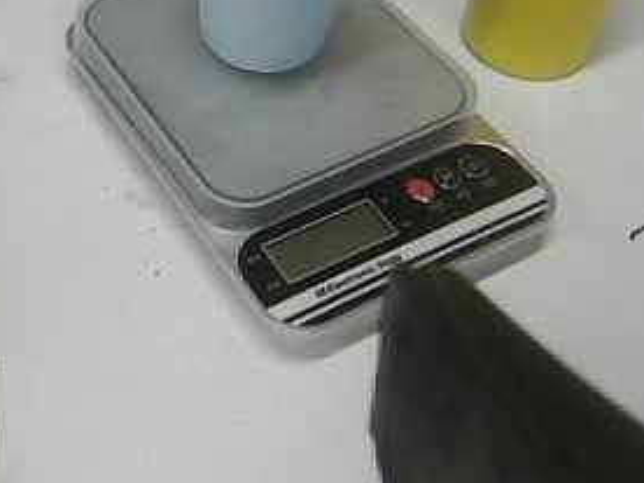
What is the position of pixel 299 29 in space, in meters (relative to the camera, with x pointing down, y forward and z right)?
(-0.089, 0.477, -0.009)

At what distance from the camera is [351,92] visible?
1.643ft

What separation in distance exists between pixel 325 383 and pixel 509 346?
1.158 ft

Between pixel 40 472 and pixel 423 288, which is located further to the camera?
pixel 40 472

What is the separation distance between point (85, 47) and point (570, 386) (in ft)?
1.44

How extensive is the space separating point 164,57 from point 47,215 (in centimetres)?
8.7

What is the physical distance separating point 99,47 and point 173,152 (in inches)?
2.71

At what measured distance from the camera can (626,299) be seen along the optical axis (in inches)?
19.55

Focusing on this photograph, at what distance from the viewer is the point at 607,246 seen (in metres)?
0.52

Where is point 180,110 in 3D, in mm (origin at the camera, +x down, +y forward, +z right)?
(-55, 481, -59)

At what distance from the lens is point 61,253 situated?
1.550 ft

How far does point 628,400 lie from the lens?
0.47 metres

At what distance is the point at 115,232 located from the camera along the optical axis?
1.582 feet

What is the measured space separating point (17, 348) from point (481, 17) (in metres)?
0.28

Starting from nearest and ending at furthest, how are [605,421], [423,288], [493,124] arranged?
1. [605,421]
2. [423,288]
3. [493,124]

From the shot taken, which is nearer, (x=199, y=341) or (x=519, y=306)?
(x=199, y=341)

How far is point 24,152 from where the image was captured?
502mm

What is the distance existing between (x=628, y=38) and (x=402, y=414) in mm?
528

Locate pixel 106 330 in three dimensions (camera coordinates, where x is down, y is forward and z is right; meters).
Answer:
(0.035, 0.453, -0.085)

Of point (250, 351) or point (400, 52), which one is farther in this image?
point (400, 52)

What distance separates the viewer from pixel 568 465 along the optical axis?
0.08m

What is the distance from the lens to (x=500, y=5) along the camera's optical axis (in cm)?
55.3

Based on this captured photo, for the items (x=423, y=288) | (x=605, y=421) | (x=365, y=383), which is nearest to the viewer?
(x=605, y=421)
